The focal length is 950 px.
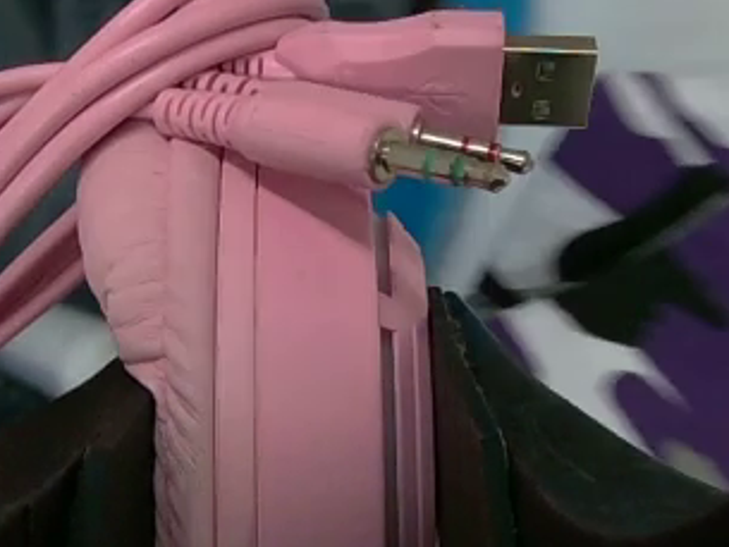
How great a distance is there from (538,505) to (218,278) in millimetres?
53

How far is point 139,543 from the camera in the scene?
95mm

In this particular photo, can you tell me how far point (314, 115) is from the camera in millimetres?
108

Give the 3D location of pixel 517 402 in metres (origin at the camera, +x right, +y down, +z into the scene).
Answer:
(0.016, 0.013, 0.100)

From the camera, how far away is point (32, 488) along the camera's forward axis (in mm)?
78

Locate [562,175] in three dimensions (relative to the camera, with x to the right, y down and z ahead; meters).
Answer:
(0.080, -0.040, 0.382)

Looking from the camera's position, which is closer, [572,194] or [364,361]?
[364,361]

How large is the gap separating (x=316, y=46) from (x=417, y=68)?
0.01 meters

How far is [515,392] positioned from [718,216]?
0.902ft

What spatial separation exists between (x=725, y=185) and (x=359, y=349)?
0.28m

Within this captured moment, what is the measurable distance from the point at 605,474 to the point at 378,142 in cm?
4.5

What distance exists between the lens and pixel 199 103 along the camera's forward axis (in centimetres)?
11.7

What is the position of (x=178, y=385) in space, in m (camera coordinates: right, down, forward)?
(-0.021, 0.013, 0.108)

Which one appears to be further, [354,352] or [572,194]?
[572,194]

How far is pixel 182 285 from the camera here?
111mm

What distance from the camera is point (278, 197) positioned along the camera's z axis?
4.65 inches

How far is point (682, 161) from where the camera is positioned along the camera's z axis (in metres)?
0.36

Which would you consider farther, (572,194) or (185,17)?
(572,194)

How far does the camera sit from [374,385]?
112 mm

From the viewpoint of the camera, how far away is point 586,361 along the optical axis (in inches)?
13.99
